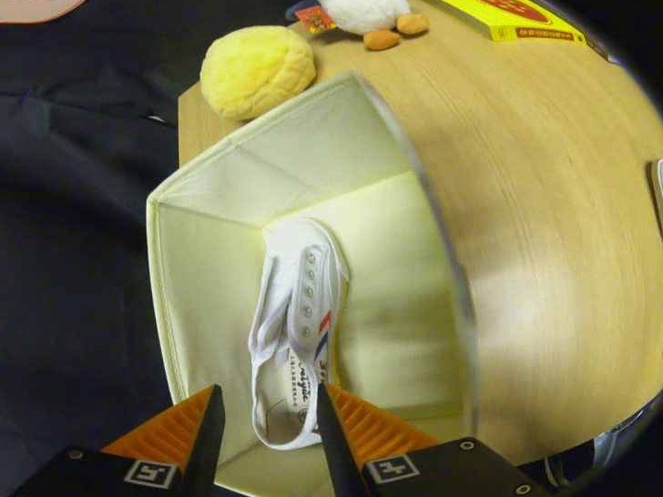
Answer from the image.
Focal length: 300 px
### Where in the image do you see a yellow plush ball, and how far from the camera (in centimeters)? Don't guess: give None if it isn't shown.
(257, 71), 28.4 centimeters

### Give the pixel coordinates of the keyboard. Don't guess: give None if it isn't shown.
None

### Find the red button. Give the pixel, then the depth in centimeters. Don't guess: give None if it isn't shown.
None

